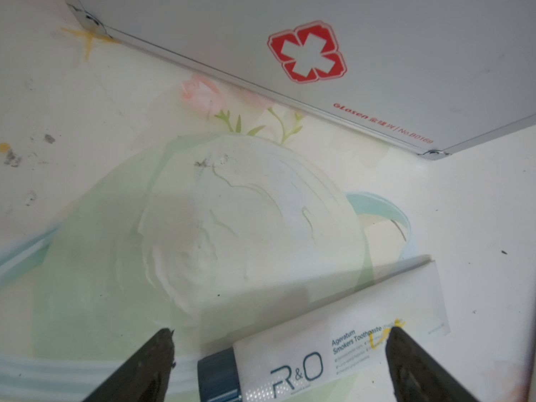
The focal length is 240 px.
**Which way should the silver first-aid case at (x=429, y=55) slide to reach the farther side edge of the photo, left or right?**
Left

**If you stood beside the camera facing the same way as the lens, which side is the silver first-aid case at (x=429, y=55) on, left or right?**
Right

